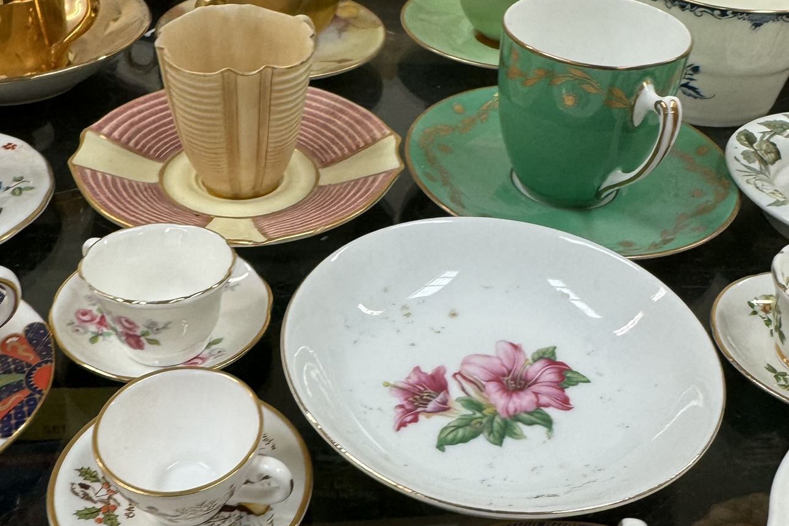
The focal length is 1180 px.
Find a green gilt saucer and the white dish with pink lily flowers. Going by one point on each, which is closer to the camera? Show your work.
Green gilt saucer: pixel (619, 224), depth ≈ 44.8 cm
White dish with pink lily flowers: pixel (502, 366), depth ≈ 39.5 cm
Compare the depths: 39.5 < 44.8
Answer: white dish with pink lily flowers
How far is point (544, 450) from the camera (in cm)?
36.5
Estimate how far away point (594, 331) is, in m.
0.400
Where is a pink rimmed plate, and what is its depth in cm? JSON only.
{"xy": [174, 190], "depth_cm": 46.0}
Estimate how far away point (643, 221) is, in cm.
44.9
